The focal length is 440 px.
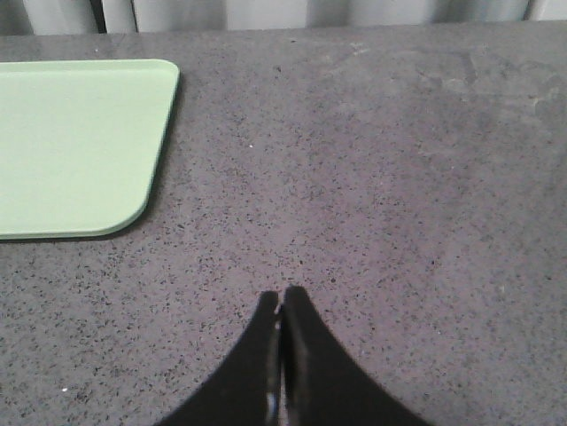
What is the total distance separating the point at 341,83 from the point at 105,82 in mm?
262

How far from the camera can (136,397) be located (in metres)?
0.249

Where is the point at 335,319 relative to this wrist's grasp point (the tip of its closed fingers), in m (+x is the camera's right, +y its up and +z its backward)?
(0.032, -0.043, -0.164)

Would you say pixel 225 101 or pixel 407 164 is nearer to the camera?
pixel 407 164

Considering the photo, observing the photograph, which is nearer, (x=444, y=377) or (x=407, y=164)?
(x=444, y=377)

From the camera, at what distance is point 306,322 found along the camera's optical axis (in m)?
0.093

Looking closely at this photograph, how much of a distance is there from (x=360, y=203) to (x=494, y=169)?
0.417 ft

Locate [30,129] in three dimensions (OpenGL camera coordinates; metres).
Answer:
(-0.242, 0.071, -0.425)

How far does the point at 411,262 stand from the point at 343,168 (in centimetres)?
11.0

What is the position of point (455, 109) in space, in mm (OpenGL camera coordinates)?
(178, 94, -446)

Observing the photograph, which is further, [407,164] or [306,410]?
[407,164]

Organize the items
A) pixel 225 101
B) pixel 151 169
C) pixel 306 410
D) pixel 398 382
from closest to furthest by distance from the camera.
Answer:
pixel 306 410
pixel 398 382
pixel 151 169
pixel 225 101

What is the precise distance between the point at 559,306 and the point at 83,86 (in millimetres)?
484

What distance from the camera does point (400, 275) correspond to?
0.998 feet

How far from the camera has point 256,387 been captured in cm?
7.0

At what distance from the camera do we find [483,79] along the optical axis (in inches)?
19.13

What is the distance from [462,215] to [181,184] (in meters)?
0.230

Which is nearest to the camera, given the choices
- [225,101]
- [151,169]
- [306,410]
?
[306,410]

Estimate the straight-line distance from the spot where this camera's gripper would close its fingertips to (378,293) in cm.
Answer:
19.1

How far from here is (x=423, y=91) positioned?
0.471 m

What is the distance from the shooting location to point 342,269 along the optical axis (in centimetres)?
30.9

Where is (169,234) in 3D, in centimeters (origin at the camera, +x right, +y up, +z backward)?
(-8.5, -2.4, -33.3)

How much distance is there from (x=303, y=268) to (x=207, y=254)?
71 mm

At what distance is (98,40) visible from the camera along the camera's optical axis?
1.885 feet

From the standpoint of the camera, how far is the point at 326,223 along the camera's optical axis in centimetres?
33.9

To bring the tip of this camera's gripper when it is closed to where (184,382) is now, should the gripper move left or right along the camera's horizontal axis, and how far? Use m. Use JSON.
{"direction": "left", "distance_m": 0.059}

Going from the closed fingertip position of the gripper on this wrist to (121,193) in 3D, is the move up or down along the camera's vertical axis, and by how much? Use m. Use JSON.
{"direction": "up", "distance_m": 0.039}
